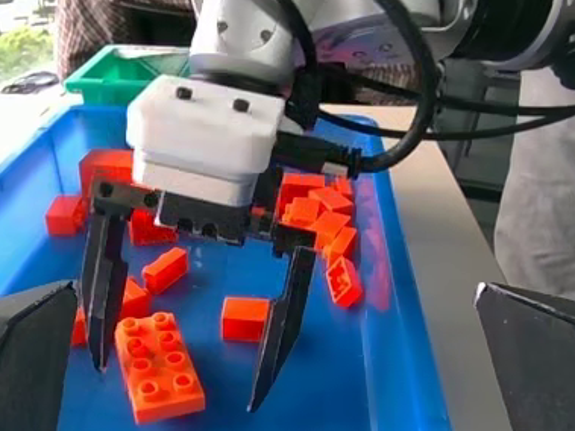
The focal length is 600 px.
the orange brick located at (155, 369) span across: 30 mm
